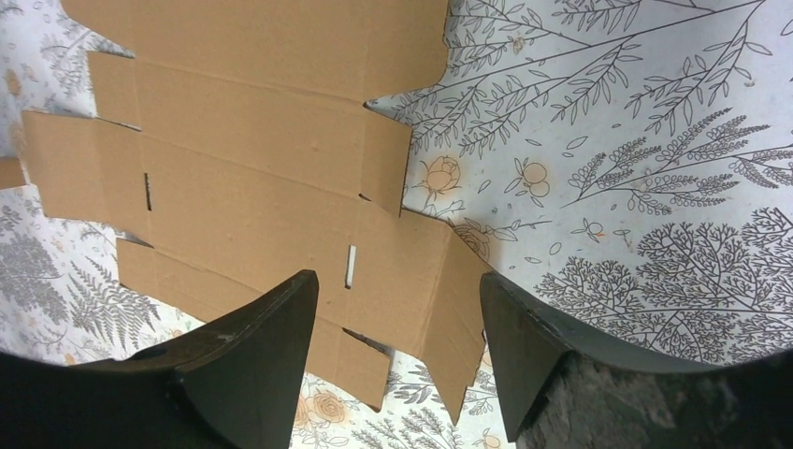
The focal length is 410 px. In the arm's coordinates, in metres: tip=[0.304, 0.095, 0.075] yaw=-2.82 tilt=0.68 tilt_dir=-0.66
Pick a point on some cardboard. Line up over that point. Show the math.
Cardboard: pixel (246, 173)
Spot straight below the gripper: (456, 224)
Gap right in the picture ≈ -0.138 m
Gap up in the picture ≈ 0.017 m
Picture right, in the arm's axes = (cos(yaw), sin(yaw)) = (cos(-2.82), sin(-2.82)) = (-0.949, -0.316)
Picture up, in the arm's axes = (-sin(yaw), cos(yaw)) = (0.316, -0.949)
Move = gap right × picture right + gap up × picture up = -0.138 × (-0.949, -0.316) + 0.017 × (0.316, -0.949) = (0.136, 0.027) m
Goal = tip + move = (0.304, 0.095) + (0.136, 0.027) = (0.440, 0.122) m
Distance to move = √(0.136² + 0.027²) = 0.139 m
Already lined up (within 0.02 m)? 0.139 ≥ 0.02, so no
